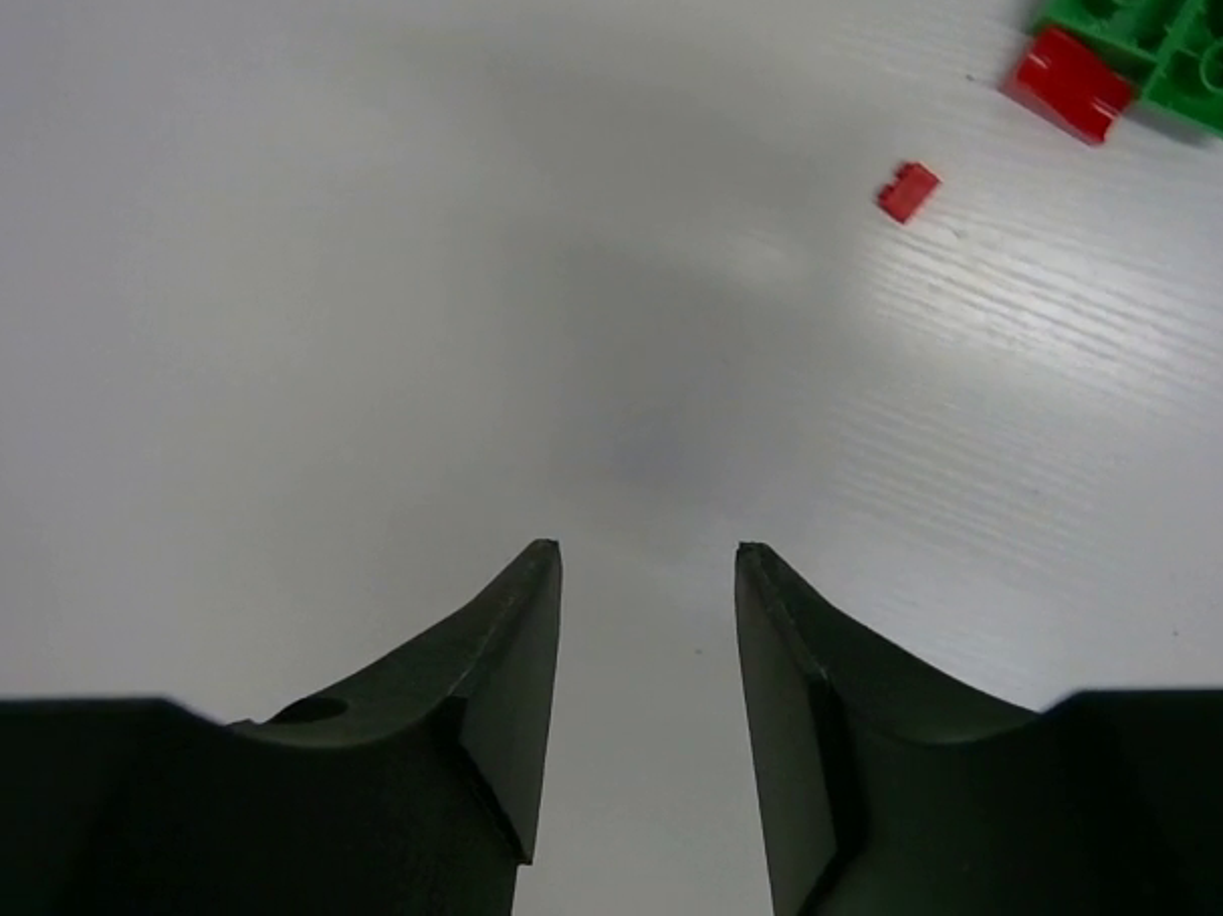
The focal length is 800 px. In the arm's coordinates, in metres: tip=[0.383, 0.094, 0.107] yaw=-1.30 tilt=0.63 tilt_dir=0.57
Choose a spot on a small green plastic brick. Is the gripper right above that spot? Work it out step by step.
Small green plastic brick: at (1191, 23)
Where the gripper would land: (725, 413)
Error right in the picture ~ 0.120 m
Error up in the picture ~ 0.111 m
Picture right, in the arm's axes = (cos(yaw), sin(yaw)) = (cos(-1.30), sin(-1.30)) = (0.267, -0.964)
Picture up, in the arm's axes = (-sin(yaw), cos(yaw)) = (0.964, 0.267)
Move = error right * picture right + error up * picture up = 0.120 * (0.267, -0.964) + 0.111 * (0.964, 0.267) = (0.139, -0.086) m
Goal = tip + move = (0.383, 0.094) + (0.139, -0.086) = (0.522, 0.008) m
Distance to move = sqrt(0.139**2 + (-0.086)**2) = 0.163 m
Lined up (within 0.02 m)? 0.163 >= 0.02, so no
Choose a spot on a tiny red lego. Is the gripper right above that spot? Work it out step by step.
Tiny red lego: at (913, 184)
Where the gripper would land: (725, 413)
Error right in the picture ~ 0.055 m
Error up in the picture ~ 0.073 m
Picture right, in the arm's axes = (cos(yaw), sin(yaw)) = (cos(-1.30), sin(-1.30)) = (0.267, -0.964)
Picture up, in the arm's axes = (-sin(yaw), cos(yaw)) = (0.964, 0.267)
Move = error right * picture right + error up * picture up = 0.055 * (0.267, -0.964) + 0.073 * (0.964, 0.267) = (0.085, -0.034) m
Goal = tip + move = (0.383, 0.094) + (0.085, -0.034) = (0.468, 0.060) m
Distance to move = sqrt(0.085**2 + (-0.034)**2) = 0.092 m
Lined up (within 0.02 m)? 0.092 >= 0.02, so no
